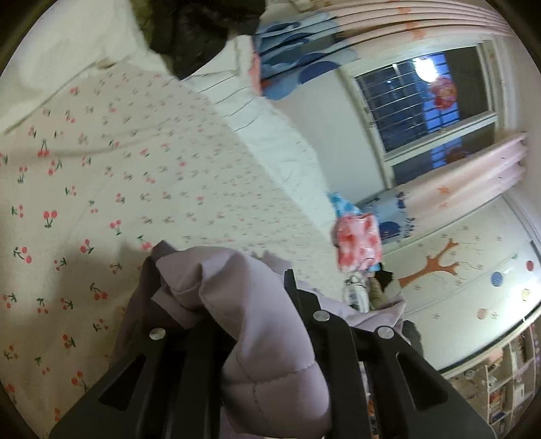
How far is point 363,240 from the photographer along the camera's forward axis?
1.040 metres

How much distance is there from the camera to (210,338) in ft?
0.221

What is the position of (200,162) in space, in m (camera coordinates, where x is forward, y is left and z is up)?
(0.325, 0.121, 0.107)

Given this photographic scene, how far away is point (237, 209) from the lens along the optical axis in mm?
371

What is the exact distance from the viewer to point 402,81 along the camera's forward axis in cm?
89.1

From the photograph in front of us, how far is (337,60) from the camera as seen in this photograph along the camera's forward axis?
2.123 feet

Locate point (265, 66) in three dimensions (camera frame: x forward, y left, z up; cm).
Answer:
(69.5, 2.4, 68.5)

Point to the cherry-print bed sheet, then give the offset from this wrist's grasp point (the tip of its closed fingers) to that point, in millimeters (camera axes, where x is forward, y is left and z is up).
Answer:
[118,162], offset (51, 175, 107)

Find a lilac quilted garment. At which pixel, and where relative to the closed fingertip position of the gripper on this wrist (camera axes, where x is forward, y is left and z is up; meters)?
[264, 324], offset (-0.070, 0.002, 0.003)

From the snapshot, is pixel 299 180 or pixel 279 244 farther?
pixel 299 180

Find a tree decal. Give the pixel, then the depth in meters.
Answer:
(436, 263), 1.384 meters

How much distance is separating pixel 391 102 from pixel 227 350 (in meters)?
1.507

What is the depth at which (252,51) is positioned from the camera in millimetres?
596

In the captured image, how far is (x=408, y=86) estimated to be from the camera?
2.965 ft

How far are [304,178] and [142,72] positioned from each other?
26.44 inches

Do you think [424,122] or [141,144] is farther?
[424,122]

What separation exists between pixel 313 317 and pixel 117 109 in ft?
1.034

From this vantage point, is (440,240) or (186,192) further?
(440,240)

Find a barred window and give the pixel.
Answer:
(426, 98)

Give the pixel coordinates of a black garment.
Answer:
[200,36]

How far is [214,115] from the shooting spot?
1.436 ft

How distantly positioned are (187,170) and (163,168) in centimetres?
4.7
